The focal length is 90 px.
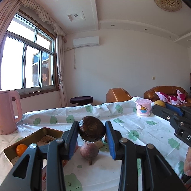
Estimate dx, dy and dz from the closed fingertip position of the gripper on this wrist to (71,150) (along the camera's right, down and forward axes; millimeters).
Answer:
(-16, 9, -58)

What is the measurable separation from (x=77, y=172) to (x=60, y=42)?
9.329 ft

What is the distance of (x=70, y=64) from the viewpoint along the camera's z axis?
2.587 meters

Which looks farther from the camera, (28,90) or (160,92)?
(160,92)

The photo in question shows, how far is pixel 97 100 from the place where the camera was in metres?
2.671

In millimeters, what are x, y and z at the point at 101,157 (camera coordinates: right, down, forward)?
(17, 164, 199)

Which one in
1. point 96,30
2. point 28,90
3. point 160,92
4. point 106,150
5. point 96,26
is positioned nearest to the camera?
point 106,150

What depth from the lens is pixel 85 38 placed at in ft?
7.716

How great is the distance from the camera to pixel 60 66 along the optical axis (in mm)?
2212

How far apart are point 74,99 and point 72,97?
0.481m

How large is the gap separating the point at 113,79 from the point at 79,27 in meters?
1.969

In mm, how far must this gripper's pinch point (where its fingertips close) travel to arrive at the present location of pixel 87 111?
368

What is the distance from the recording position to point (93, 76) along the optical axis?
2596 mm

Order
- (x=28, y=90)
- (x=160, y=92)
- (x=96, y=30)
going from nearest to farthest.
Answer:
(x=28, y=90) → (x=160, y=92) → (x=96, y=30)

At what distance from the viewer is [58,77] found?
2.319 metres

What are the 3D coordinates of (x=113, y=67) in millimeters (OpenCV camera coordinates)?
(546, -832, 2528)

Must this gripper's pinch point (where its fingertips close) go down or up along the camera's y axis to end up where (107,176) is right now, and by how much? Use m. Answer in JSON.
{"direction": "down", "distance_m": 0.130}

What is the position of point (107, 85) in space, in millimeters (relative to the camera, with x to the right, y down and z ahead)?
(358, -303, 2603)

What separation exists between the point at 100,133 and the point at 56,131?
0.766ft

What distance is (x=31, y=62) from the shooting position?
1375 mm

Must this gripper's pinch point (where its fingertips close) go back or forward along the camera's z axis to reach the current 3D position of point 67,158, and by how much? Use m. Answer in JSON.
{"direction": "back", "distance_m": 0.068}

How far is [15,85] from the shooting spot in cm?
99.3

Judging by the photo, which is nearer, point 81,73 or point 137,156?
point 137,156

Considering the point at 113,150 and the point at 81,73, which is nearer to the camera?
the point at 113,150

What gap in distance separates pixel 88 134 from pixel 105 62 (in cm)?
265.2

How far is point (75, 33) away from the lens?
2.451 meters

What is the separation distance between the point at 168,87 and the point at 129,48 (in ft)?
5.923
